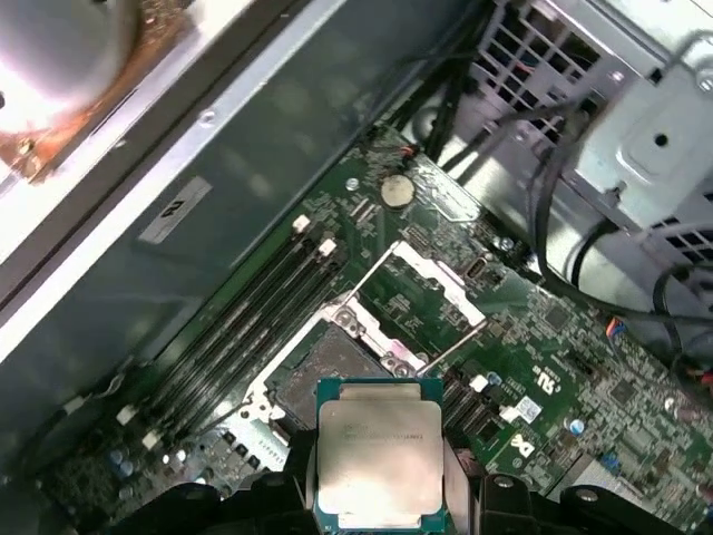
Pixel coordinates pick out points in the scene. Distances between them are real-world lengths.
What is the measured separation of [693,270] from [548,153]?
117mm

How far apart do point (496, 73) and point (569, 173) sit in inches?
4.16

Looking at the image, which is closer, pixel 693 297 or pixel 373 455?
pixel 373 455

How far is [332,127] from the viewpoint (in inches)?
9.08

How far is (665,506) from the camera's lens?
25.6 centimetres

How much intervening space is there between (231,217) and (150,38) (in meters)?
0.17

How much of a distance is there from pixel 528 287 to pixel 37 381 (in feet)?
0.83

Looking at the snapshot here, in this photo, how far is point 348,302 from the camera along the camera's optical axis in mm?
264

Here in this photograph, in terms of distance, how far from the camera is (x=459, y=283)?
0.878ft

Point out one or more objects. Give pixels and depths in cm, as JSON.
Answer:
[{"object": "round coin battery", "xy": [397, 191], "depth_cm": 26.7}, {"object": "green motherboard", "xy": [557, 334], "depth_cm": 26.5}, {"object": "cpu cover", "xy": [441, 279], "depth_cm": 26.8}]

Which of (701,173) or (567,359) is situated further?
(567,359)

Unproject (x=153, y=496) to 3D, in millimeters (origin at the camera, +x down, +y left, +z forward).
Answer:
(133, 120, 260)

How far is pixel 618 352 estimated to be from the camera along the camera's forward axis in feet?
0.86

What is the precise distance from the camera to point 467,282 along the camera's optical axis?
0.27 m

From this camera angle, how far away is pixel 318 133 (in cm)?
21.9

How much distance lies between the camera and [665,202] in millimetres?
187

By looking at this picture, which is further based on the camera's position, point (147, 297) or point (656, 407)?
point (656, 407)

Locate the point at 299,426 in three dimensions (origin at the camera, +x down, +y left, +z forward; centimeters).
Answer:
(9.0, 3.2, 25.8)
